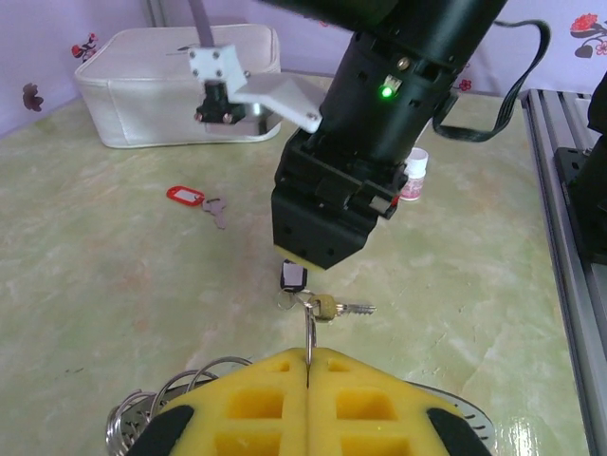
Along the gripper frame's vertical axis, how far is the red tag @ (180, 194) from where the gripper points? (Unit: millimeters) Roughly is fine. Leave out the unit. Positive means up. -98
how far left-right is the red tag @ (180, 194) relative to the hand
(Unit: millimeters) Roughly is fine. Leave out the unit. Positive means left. +145
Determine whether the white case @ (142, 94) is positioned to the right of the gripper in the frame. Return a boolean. false
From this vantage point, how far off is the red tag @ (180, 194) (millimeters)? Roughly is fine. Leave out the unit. 418
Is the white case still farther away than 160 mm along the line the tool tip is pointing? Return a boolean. true
